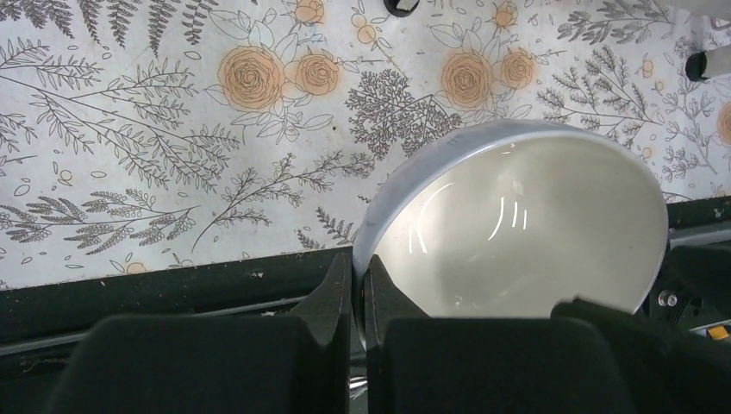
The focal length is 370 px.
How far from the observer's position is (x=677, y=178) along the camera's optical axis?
0.315 metres

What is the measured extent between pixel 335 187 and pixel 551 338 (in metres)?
0.221

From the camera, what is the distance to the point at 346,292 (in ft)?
0.330

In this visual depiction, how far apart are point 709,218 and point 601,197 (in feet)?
0.996

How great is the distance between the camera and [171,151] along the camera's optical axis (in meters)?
0.224

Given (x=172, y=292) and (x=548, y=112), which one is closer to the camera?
(x=172, y=292)

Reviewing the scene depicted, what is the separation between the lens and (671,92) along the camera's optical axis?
304 mm

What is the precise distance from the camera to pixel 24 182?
208 mm

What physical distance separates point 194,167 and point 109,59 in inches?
2.98

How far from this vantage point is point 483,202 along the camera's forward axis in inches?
6.70

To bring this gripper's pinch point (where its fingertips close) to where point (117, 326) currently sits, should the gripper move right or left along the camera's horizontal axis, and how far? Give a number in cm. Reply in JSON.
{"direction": "left", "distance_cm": 2.1}

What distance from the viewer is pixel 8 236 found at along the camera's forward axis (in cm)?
20.9

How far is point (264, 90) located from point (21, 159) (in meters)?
0.140

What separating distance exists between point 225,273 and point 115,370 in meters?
0.223

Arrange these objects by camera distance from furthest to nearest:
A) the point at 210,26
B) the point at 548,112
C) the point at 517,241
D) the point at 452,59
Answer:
the point at 548,112, the point at 452,59, the point at 210,26, the point at 517,241

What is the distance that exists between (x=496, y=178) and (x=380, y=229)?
7.4cm

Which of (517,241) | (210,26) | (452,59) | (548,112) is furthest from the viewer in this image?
(548,112)

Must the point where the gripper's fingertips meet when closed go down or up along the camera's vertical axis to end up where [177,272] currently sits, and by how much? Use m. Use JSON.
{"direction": "down", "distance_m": 0.021}

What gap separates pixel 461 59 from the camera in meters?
0.260

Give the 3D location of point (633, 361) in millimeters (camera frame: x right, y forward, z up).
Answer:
(83, 114, -47)

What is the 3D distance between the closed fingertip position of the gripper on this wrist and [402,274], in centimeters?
2.6

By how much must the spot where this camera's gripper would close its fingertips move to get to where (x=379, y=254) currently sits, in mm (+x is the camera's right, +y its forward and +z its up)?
(7, 3, 1)

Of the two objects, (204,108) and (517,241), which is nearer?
(517,241)

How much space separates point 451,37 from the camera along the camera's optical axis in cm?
25.7

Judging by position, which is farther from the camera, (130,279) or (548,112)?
(548,112)

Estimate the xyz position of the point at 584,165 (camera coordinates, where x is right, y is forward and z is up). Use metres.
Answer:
(0.085, 0.144, 0.018)

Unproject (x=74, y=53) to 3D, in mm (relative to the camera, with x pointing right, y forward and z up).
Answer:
(-166, 207, 89)
